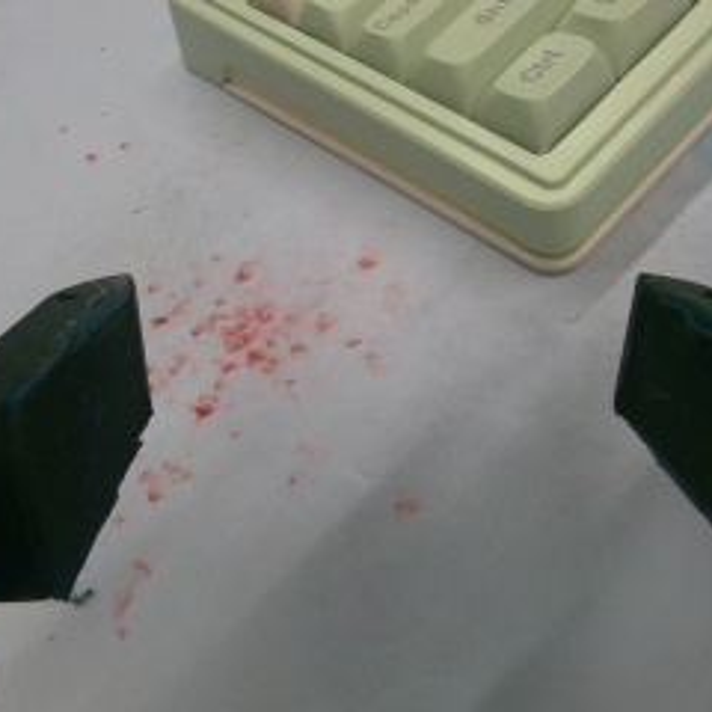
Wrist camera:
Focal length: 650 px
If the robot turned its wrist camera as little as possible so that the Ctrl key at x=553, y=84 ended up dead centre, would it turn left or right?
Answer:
right
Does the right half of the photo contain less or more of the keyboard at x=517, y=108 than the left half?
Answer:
more
